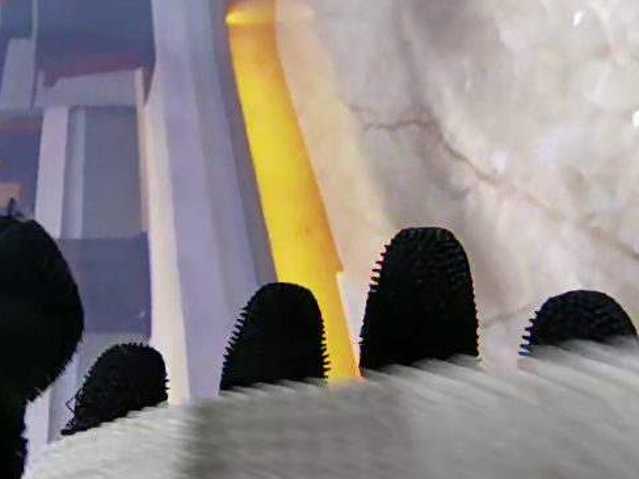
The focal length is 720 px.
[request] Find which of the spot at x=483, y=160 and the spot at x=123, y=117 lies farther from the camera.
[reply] The spot at x=123, y=117.
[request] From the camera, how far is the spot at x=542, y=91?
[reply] About 11.7 in.
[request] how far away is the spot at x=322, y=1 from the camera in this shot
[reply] About 25.2 in.
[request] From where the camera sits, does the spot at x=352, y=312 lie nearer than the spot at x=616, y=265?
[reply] No.
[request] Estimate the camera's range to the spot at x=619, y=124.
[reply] About 10.0 in.
